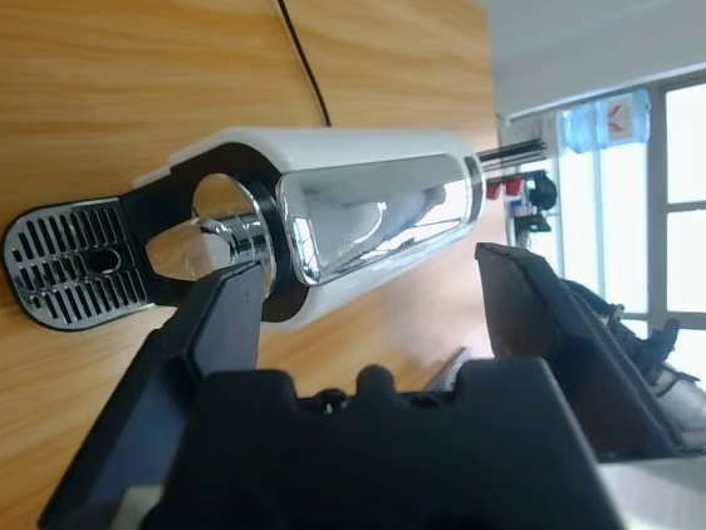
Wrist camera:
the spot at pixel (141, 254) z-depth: 27.8 centimeters.
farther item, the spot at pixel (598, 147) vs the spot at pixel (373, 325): The spot at pixel (598, 147).
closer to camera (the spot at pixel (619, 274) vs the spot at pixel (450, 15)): The spot at pixel (450, 15).
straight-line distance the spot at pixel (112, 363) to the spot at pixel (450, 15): 77.4 centimeters.
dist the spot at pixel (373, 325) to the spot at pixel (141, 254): 32.2 centimeters.
